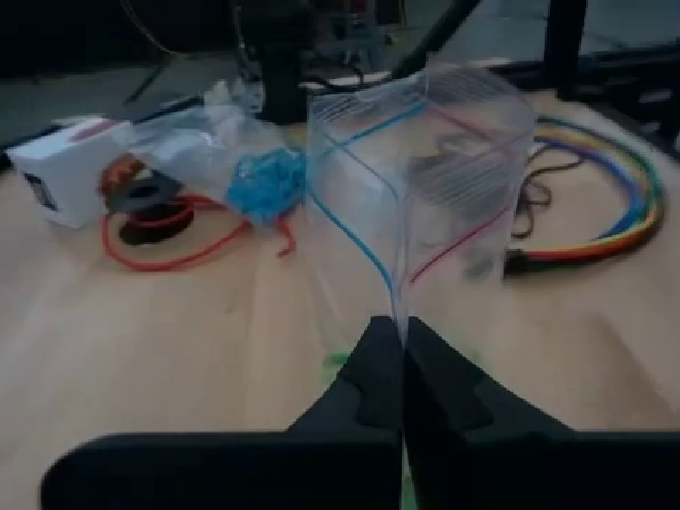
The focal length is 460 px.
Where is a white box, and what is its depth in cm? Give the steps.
Location: (61, 162)
Edge pixels: (65, 128), (98, 217)
Size in pixels = √((98 − 65)² + (217 − 128)²) = 95 px
Real size ≈ 8.9 cm
Distance = focal length × real size / size in pixels = 460 × 8.9 / 95 = 43.1 cm
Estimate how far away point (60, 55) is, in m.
3.741
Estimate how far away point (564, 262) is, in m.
0.314
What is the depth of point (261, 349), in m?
0.279
